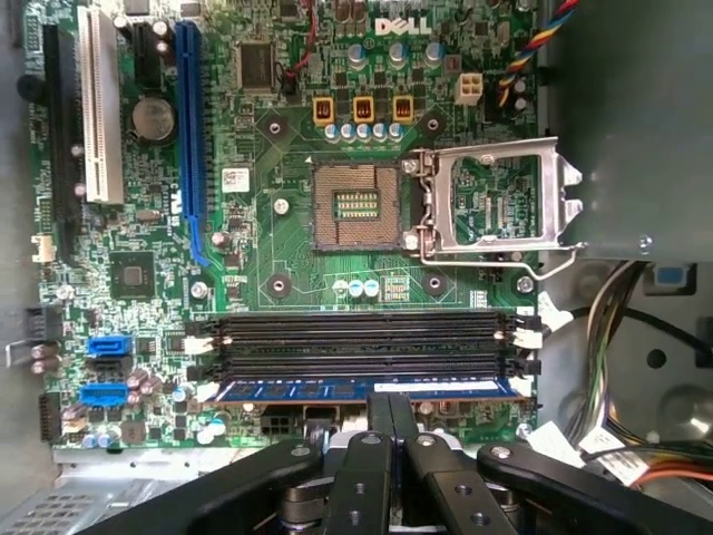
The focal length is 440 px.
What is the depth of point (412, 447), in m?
0.113
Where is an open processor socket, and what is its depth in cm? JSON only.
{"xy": [357, 206], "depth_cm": 21.0}
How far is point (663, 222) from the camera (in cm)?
13.5
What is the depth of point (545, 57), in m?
0.212
